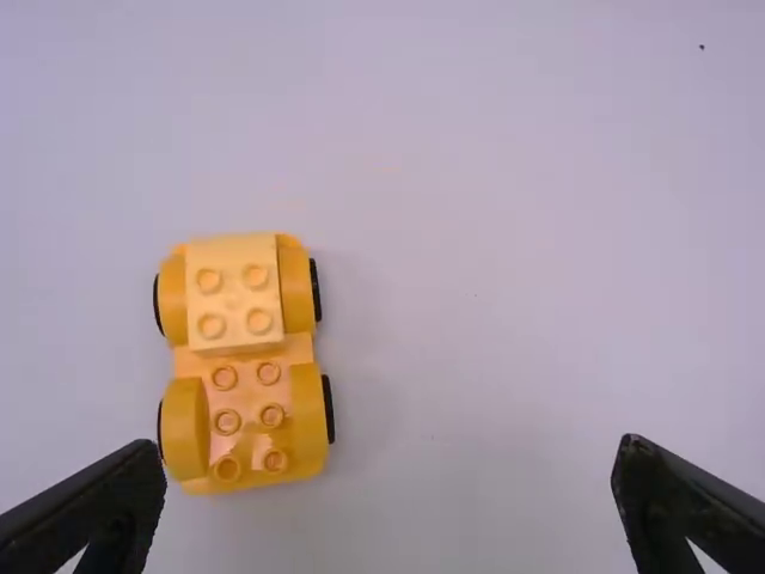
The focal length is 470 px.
### Alignment to the paler yellow block near (236, 293), two components please: lateral and vertical.
That's 5.3 centimetres left and 0.0 centimetres up.

### would 10 centimetres of forward travel leave the gripper short of the paler yellow block near (236, 293)
no

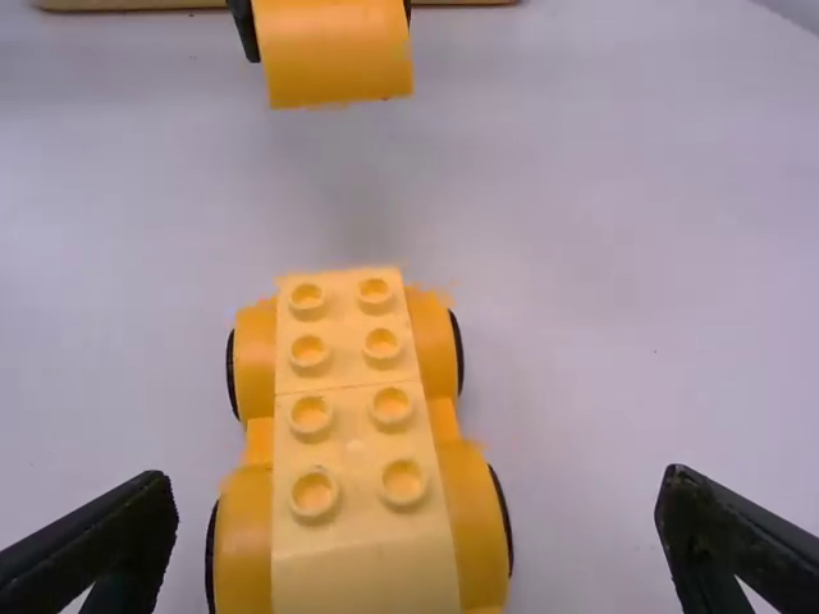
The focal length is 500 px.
### Alignment to the held block, two components please: lateral and vertical.
That's 1.8 centimetres left and 7.6 centimetres up.

### would 2 centimetres of forward travel leave the gripper short of the held block
yes

